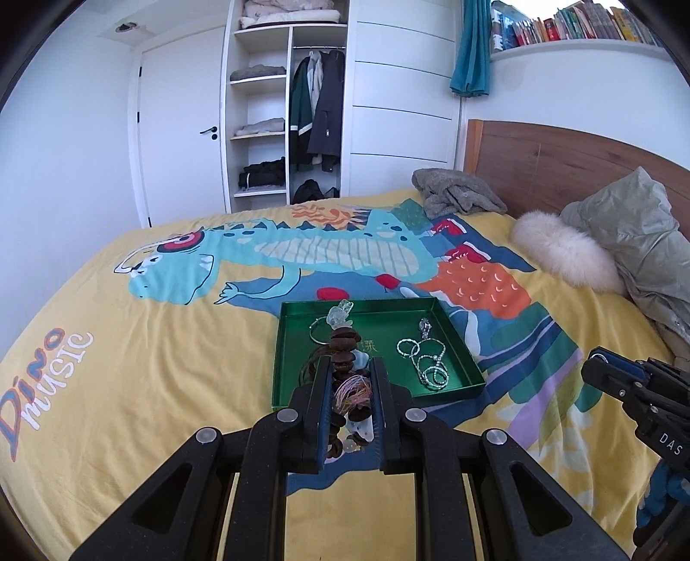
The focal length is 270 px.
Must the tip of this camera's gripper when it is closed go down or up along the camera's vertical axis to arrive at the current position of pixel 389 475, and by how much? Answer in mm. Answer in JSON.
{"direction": "down", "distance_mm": 178}

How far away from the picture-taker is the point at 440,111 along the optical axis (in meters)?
1.29

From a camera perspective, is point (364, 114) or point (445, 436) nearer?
point (445, 436)

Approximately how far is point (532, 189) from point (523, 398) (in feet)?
2.99

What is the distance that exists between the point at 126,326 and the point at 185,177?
1935 millimetres

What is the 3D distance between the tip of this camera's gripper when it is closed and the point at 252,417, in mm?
261

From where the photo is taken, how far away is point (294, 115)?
51.71 inches

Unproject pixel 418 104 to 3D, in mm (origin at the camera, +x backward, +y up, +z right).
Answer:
(-1264, 1138, 406)

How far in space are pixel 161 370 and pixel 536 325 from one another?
673 mm

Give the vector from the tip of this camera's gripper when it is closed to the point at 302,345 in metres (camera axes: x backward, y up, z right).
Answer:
(-0.302, -0.051, -0.081)

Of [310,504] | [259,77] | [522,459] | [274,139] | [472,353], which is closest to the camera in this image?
[522,459]

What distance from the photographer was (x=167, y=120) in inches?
56.93

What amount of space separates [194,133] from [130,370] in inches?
81.91

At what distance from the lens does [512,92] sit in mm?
837

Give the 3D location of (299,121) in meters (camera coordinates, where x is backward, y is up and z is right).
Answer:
(-1.345, 1.041, -0.314)

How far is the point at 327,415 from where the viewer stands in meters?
0.09

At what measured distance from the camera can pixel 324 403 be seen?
88 millimetres

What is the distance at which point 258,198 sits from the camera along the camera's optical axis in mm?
1662

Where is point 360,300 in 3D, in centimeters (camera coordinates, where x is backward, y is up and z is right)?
(-49.6, -1.2, 1.7)

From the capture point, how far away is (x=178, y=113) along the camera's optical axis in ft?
4.73

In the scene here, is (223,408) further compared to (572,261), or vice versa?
(572,261)

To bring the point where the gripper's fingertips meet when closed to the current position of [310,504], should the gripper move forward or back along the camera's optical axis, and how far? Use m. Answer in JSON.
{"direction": "forward", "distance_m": 0.096}

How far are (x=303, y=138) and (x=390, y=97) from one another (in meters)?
0.58

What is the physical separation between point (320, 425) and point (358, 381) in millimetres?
34

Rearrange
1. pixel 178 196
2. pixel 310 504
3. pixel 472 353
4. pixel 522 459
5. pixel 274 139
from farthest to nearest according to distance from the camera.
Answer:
pixel 178 196 > pixel 274 139 > pixel 472 353 > pixel 310 504 > pixel 522 459

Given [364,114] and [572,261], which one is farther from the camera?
[364,114]

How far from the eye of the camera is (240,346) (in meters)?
0.42
